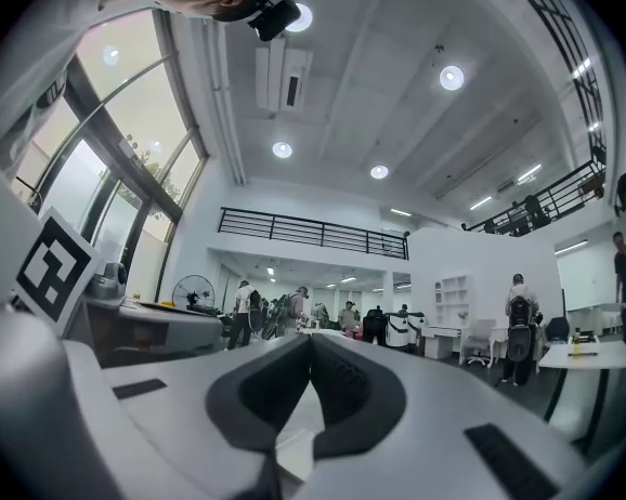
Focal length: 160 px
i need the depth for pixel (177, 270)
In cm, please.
Pixel (177, 270) sits 273.9 centimetres from the camera.
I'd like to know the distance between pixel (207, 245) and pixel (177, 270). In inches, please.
Pixel (207, 245) and pixel (177, 270) sit about 50.5 inches from each other.
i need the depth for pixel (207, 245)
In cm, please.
Along the camera's viewing axis, pixel (207, 245) is 390.2 centimetres out.
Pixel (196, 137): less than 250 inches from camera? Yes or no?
Yes.
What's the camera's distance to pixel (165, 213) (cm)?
Along the camera's viewing axis, pixel (165, 213) is 249.5 centimetres out.
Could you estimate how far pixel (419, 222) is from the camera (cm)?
The camera sees pixel (419, 222) at a depth of 703.4 centimetres.
